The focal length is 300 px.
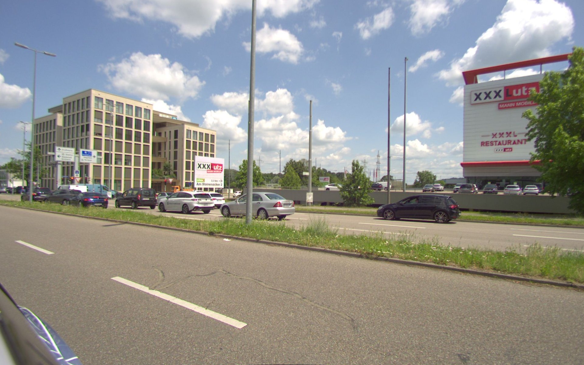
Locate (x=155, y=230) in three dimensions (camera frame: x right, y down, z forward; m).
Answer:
(-4.45, 1.59, 10.23)

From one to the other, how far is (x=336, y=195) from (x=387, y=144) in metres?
10.0

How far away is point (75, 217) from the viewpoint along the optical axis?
15123 millimetres

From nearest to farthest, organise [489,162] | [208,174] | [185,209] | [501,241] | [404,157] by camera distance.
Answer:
[501,241]
[185,209]
[404,157]
[208,174]
[489,162]

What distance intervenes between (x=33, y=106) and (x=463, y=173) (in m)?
78.4

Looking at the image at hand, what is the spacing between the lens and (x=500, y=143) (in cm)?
6790

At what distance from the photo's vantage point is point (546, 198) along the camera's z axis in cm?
2301

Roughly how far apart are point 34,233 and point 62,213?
24.6ft

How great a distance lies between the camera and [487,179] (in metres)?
69.3

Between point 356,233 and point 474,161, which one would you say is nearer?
point 356,233

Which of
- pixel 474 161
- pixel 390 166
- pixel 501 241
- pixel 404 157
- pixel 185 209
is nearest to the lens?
pixel 501 241

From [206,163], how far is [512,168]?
214ft

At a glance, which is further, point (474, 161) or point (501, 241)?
point (474, 161)

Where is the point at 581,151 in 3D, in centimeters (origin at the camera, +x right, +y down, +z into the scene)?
(1619, -162, 1672)

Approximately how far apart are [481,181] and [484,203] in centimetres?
5308

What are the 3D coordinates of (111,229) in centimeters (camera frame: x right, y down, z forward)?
(-603, 162, 1042)

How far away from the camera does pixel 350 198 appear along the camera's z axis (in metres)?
27.6

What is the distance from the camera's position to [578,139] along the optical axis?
16.6 metres

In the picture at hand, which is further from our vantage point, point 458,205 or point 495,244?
point 458,205

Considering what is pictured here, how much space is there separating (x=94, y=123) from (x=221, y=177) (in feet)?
181

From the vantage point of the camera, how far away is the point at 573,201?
22.2 meters

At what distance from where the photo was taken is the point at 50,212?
17.8 m

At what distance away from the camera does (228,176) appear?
60453mm
